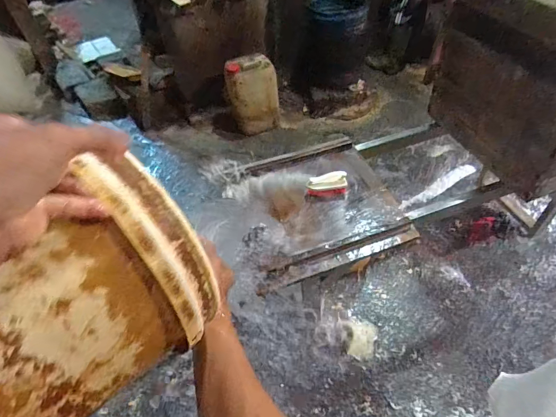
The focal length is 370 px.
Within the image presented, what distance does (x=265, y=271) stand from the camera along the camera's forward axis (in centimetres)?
99.9

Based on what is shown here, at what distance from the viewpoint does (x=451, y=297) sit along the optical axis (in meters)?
1.497

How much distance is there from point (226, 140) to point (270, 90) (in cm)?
41.8

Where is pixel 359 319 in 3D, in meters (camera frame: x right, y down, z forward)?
(0.332, 0.450, 1.458)

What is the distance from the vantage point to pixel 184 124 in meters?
2.381

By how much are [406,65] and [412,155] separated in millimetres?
859

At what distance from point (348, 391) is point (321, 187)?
744 mm

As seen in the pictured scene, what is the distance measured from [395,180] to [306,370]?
1.191 metres

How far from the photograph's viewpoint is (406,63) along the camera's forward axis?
2.525 m

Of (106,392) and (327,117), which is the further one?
(327,117)

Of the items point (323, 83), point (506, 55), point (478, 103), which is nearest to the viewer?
point (506, 55)

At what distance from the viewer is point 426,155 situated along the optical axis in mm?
2046

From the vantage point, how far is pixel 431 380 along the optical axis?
1286 mm

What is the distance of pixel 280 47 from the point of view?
245.8 centimetres

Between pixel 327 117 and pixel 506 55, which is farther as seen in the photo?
pixel 327 117

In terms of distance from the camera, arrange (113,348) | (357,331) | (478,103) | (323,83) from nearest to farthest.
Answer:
1. (113,348)
2. (478,103)
3. (357,331)
4. (323,83)

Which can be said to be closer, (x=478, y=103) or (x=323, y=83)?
(x=478, y=103)

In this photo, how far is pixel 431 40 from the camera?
2.375m

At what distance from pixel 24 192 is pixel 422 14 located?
268.8cm

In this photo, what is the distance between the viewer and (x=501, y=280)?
150.1 cm

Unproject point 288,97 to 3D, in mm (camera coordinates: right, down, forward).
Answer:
(79, -781, 2584)

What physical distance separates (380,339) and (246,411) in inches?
46.28

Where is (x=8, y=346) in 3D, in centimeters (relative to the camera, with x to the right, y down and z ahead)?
(-18.3, 9.5, 26.6)
